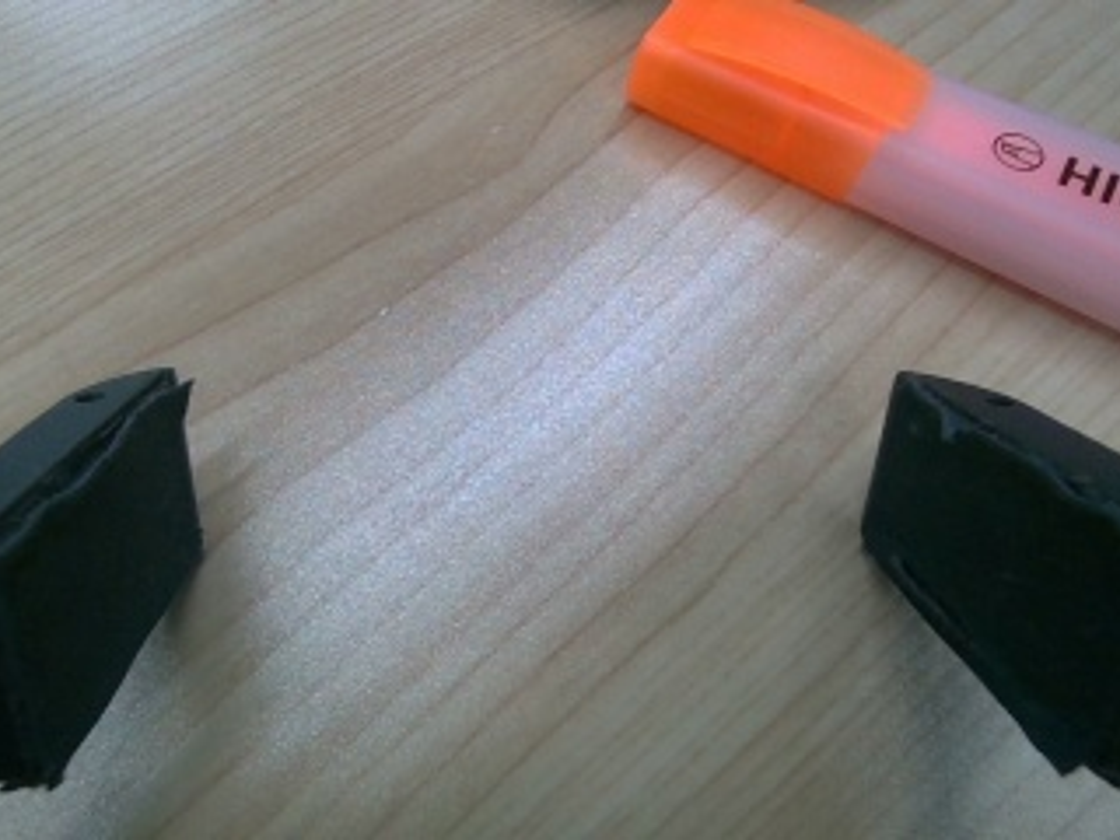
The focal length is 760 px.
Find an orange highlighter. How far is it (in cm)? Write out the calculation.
Location: (1079, 218)
Edge pixels: (920, 236), (984, 96)
Size in pixels = sqrt((984 - 920)^2 + (236 - 96)^2) = 154 px
Real size ≈ 2.2 cm
Distance = focal length * real size / size in pixels = 760 * 2.2 / 154 = 10.9 cm
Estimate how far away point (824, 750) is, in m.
0.088
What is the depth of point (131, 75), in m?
0.130
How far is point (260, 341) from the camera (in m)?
0.109
